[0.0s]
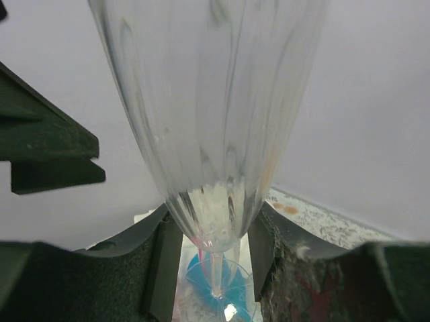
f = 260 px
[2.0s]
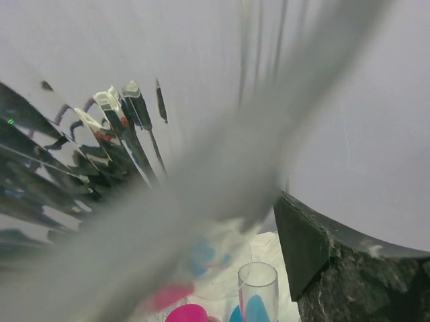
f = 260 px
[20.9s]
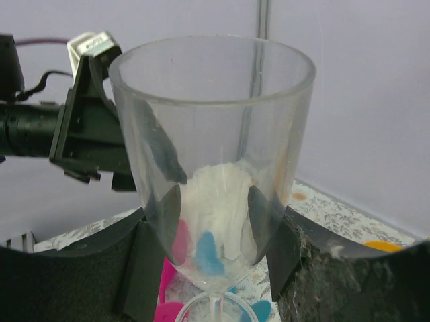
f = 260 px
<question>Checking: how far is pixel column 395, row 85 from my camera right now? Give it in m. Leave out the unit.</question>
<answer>0.563</answer>
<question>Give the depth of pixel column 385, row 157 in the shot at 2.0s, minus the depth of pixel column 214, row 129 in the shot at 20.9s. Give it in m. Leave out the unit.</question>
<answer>0.574</answer>
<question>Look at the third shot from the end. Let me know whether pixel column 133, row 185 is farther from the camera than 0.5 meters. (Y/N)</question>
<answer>Y</answer>
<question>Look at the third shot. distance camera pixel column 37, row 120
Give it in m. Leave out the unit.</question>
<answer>0.247</answer>
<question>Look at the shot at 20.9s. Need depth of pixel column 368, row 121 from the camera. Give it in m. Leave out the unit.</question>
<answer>0.629</answer>
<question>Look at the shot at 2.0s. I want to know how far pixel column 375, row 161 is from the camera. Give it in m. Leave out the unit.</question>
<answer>0.655</answer>
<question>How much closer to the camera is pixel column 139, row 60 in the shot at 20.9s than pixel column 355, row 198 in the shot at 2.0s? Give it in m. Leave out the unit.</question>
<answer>0.627</answer>
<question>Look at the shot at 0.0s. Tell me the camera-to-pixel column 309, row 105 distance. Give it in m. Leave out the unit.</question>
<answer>0.693</answer>
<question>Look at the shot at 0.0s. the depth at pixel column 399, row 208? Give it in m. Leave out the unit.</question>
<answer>0.601</answer>
